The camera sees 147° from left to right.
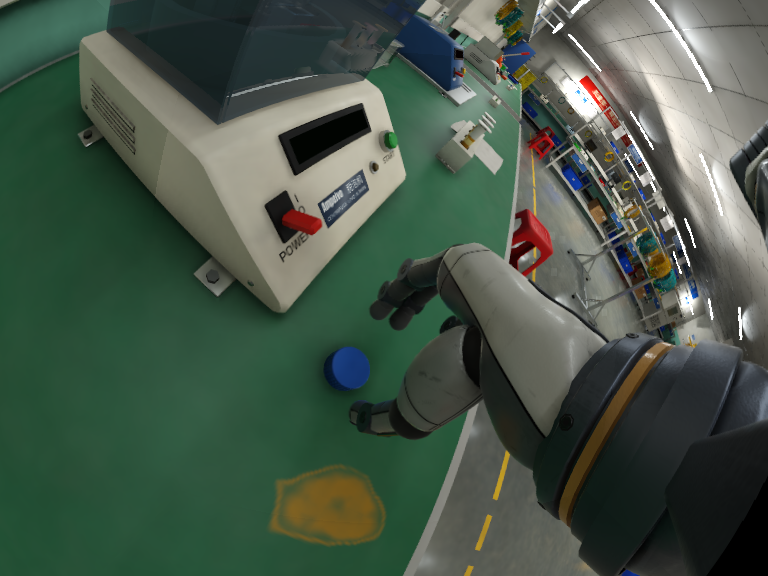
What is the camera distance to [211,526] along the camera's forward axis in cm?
12.2

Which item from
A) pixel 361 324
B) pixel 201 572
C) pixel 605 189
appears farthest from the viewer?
pixel 605 189

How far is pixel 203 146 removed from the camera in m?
0.14

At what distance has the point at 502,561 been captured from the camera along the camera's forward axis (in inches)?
40.87

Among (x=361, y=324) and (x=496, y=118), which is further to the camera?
(x=496, y=118)

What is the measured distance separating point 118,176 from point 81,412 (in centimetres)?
18.6

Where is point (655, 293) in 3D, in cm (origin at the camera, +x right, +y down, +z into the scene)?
(697.6, 14.1, 546.8)

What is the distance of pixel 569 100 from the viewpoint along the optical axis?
644.1cm

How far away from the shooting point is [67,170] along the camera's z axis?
13.7 centimetres

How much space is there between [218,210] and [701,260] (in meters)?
11.47

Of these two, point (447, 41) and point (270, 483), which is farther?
point (447, 41)

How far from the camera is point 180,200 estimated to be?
0.17 m

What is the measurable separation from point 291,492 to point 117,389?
0.13m

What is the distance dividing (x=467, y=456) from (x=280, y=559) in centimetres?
133.9

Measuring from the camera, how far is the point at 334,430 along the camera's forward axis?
199 millimetres

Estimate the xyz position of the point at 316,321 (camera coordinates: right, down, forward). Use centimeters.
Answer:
(-5.3, 2.6, 22.9)

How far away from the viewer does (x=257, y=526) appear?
13.8 cm

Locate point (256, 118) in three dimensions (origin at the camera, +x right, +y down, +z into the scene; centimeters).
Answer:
(-8.6, -11.4, 16.6)

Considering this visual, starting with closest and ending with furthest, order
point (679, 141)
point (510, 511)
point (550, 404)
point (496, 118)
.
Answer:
point (550, 404) < point (496, 118) < point (510, 511) < point (679, 141)

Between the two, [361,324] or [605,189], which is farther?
[605,189]

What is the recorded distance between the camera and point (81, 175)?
0.15 metres

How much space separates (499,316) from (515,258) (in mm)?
2162

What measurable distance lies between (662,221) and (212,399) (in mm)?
8594
